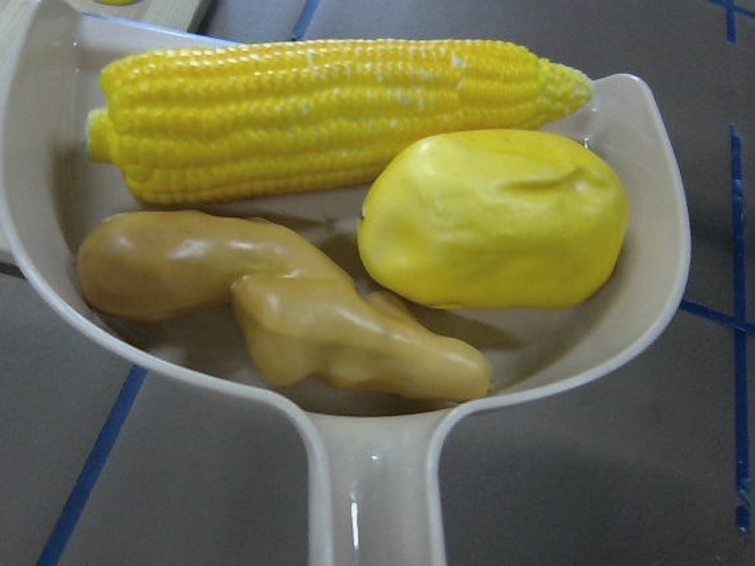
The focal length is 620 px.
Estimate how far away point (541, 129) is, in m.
0.229
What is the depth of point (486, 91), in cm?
20.5
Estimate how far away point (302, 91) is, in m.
0.194
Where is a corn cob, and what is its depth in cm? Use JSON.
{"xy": [200, 124], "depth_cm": 18.9}
